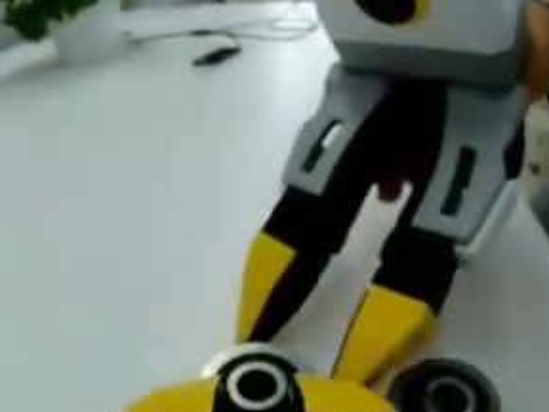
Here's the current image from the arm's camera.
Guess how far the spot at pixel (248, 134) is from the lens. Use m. Roughly 0.347 meters
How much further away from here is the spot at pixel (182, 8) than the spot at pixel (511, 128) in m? Roughly 1.344 meters
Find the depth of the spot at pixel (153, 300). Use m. Roughly 0.182 meters
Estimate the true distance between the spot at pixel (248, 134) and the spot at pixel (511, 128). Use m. Roughly 0.250 meters
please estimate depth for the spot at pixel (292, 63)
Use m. Roughly 0.573 meters
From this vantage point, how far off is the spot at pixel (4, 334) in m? Roughly 0.155 meters
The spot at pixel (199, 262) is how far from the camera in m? Roughly 0.206 meters
